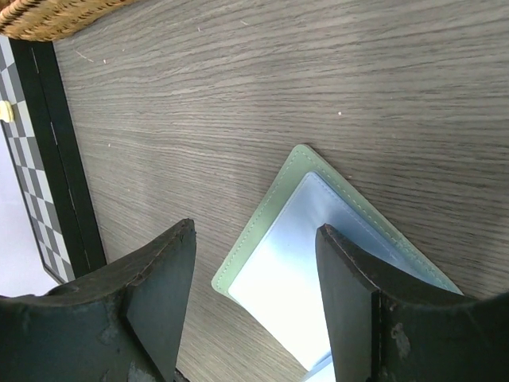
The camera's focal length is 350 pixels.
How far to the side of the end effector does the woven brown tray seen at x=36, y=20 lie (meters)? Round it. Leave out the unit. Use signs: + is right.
-0.15
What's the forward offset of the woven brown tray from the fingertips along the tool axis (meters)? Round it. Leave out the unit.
0.15
